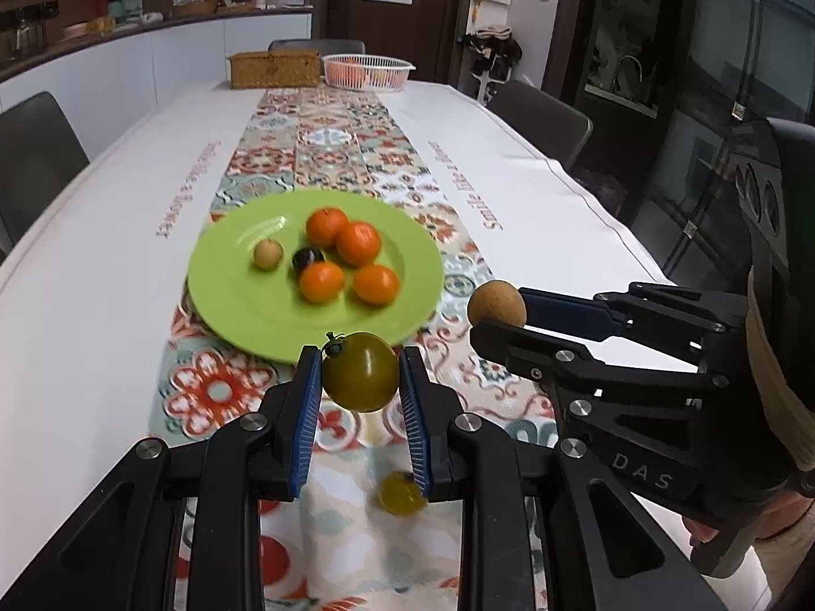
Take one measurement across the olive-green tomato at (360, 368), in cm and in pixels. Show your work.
Physical size ≈ 2.7 cm
Edge pixels: (360, 332), (360, 411)
Size in the image = 411 - 332 = 79 px
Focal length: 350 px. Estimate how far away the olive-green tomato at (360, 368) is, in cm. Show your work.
Distance = focal length × physical size / size in the image = 350 × 2.7 / 79 = 12.0 cm
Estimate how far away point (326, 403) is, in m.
0.219
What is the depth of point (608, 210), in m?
1.871
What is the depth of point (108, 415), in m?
0.186
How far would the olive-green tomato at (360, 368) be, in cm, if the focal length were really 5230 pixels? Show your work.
Distance = focal length × physical size / size in the image = 5230 × 2.7 / 79 = 178.7 cm
